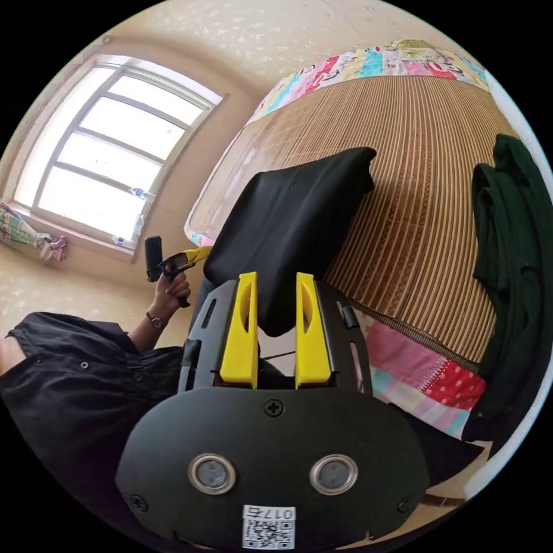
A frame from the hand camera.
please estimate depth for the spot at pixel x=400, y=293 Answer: 206 mm.
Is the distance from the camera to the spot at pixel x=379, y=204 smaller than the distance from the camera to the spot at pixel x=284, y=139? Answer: Yes.
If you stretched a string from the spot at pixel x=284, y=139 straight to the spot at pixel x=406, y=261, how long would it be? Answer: 647 mm.
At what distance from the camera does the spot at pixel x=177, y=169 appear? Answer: 1277 mm.
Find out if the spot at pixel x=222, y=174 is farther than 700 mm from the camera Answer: Yes.
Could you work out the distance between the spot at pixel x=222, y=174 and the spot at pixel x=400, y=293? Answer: 1103 mm.
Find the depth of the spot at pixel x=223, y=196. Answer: 772 mm.
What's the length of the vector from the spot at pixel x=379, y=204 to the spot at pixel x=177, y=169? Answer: 1804 mm.
